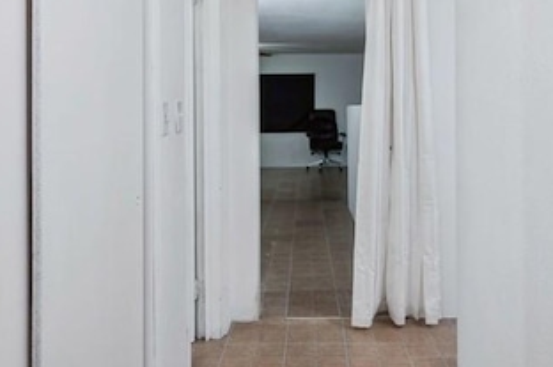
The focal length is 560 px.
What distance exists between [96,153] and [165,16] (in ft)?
2.28

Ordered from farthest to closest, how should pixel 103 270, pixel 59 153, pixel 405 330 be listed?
pixel 405 330 → pixel 103 270 → pixel 59 153

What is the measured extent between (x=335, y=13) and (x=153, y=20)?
4.47 metres

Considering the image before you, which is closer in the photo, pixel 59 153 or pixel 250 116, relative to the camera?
pixel 59 153

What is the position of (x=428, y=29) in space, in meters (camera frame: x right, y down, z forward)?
(0.93, -0.95, 3.28)

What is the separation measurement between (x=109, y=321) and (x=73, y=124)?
1.80ft

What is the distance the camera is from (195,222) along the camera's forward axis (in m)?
3.31

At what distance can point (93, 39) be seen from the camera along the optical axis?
4.27 ft

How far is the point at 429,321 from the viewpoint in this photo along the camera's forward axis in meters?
3.37

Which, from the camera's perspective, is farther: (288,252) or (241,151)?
(288,252)

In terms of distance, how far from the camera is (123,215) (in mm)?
1573

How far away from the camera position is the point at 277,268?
15.2ft

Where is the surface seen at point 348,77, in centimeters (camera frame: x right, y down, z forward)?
(143, -211, 1079)

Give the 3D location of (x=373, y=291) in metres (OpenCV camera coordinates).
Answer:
(0.58, 0.62, 3.38)

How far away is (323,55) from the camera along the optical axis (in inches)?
425

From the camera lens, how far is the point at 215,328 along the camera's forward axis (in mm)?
3309

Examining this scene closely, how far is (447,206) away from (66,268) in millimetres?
2634

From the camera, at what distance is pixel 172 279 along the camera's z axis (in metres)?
2.12

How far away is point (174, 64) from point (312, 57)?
359 inches

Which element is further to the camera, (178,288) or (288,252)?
(288,252)

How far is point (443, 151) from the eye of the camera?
340 centimetres

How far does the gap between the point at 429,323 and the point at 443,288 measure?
0.23 metres

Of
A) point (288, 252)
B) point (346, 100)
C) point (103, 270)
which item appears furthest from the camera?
point (346, 100)
